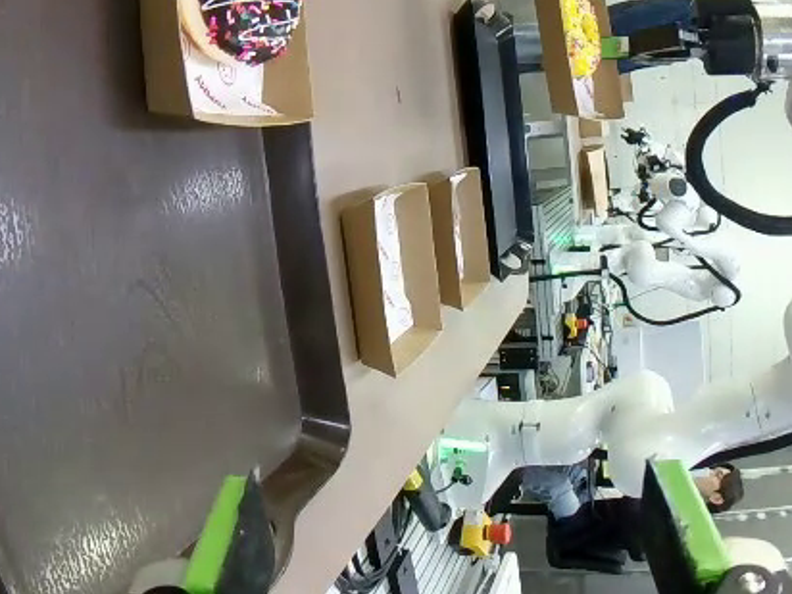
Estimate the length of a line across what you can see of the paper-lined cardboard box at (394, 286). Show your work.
True span ≈ 15.2 cm
Edge pixels: (382, 191), (405, 370)
Apparent span = √((405 - 382)² + (370 - 191)²) = 180 px
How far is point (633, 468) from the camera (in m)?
1.027
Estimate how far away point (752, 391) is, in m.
0.924
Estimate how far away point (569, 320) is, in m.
2.895
